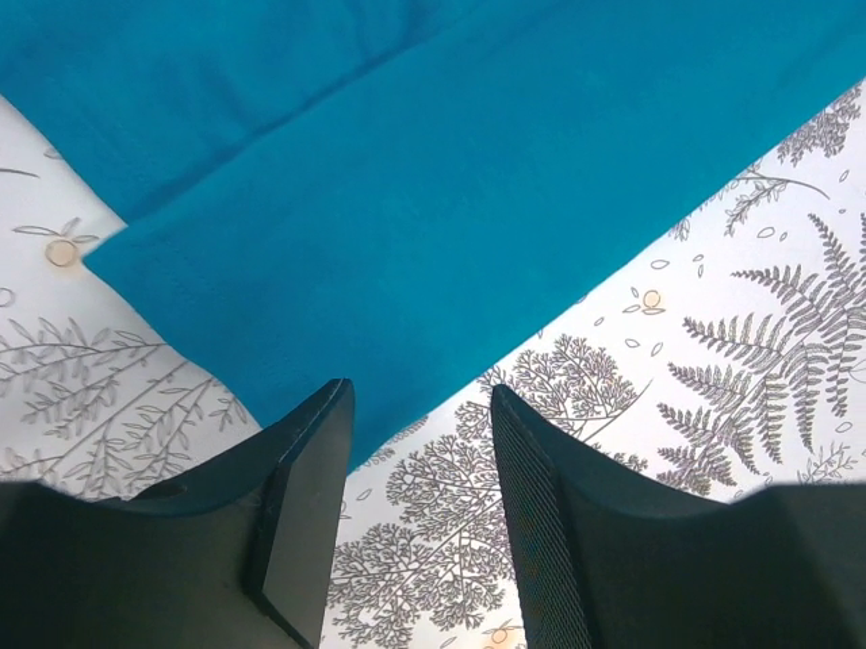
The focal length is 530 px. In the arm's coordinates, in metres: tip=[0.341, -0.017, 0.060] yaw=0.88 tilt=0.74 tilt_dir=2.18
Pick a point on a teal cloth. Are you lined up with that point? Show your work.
Teal cloth: at (386, 229)
Going straight down, the gripper lands at: (391, 360)
Error right in the image ≈ -0.002 m
Error up in the image ≈ 0.046 m
Image right, in the arm's axes = (cos(yaw), sin(yaw)) = (cos(0.88), sin(0.88)) = (0.637, 0.771)
Image up, in the arm's axes = (-sin(yaw), cos(yaw)) = (-0.771, 0.637)
Move = error right × image right + error up × image up = -0.002 × (0.637, 0.771) + 0.046 × (-0.771, 0.637) = (-0.037, 0.028) m
New position = tip + move = (0.341, -0.017) + (-0.037, 0.028) = (0.304, 0.011) m
Length of the move = √((-0.037)² + 0.028²) = 0.046 m
Lined up (within 0.02 m)? 0.046 ≥ 0.02, so no
